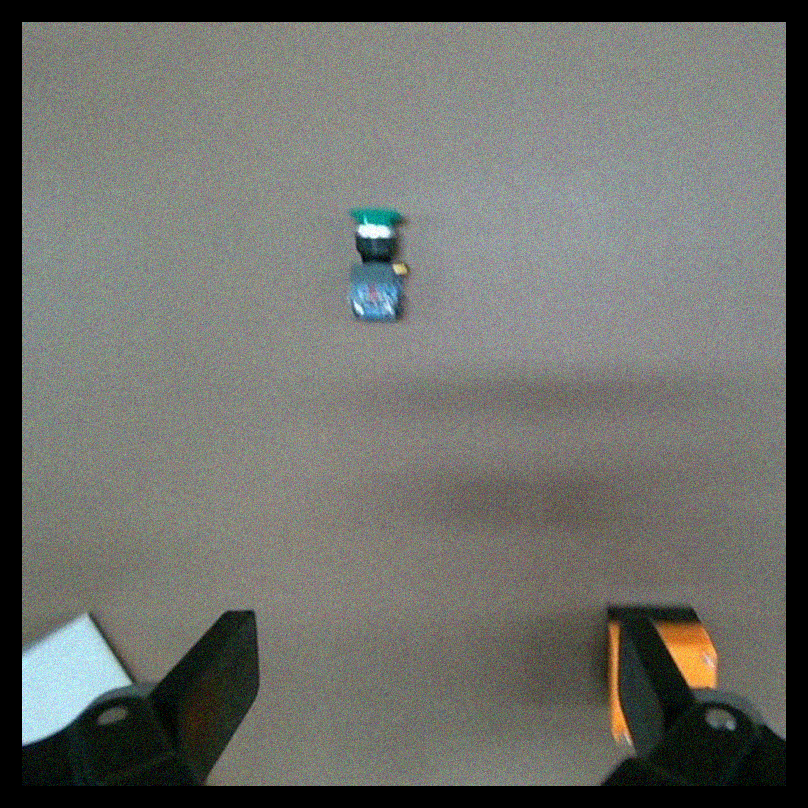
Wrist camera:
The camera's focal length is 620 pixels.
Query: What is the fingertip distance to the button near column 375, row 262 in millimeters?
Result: 341
